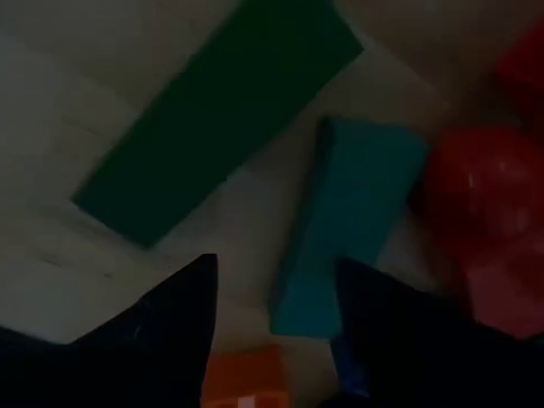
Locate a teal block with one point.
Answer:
[345, 231]

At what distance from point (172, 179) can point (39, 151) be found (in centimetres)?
3.6

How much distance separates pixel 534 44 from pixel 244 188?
0.256 feet

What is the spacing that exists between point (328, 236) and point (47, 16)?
88 mm

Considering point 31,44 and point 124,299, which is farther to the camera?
point 124,299

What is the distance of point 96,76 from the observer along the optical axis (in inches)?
3.29

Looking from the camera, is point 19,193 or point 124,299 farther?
point 124,299

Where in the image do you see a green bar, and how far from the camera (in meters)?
[221,118], 0.087 meters

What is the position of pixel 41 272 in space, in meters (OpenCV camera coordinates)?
(-0.075, 0.022, 0.113)

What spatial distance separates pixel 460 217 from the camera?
0.094 metres

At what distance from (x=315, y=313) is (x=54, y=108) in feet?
0.322

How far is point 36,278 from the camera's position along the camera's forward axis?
11.4cm

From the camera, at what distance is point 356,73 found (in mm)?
91

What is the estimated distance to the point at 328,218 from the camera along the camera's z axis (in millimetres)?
105

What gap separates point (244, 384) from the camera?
138 millimetres

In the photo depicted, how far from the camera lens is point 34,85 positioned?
0.083 m

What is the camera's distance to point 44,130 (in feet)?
0.291

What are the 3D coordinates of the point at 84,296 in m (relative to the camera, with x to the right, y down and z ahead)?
(-0.064, 0.032, 0.121)
